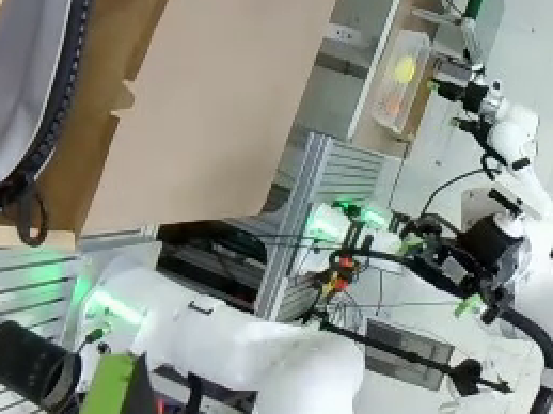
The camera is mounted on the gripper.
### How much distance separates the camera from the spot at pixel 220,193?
The estimated depth of the spot at pixel 220,193 from the camera is 106.2cm.

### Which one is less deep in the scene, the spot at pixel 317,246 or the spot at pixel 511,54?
Out of the spot at pixel 317,246 and the spot at pixel 511,54, closest to the camera is the spot at pixel 317,246.

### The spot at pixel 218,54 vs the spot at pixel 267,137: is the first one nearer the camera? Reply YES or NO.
YES

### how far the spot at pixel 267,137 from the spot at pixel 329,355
As the crow flies, the spot at pixel 267,137 to the spot at pixel 329,355 is 33.7cm.

